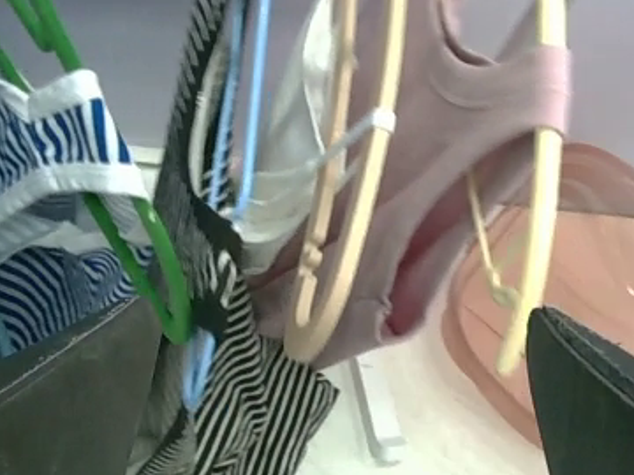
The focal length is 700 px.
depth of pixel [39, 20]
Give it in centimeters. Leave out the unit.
29.1
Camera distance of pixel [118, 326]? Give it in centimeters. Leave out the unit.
13.0
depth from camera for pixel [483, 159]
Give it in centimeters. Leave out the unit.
37.1
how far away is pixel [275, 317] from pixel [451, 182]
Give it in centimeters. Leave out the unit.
27.0
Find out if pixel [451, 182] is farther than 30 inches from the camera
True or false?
False
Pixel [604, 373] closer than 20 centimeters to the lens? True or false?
True
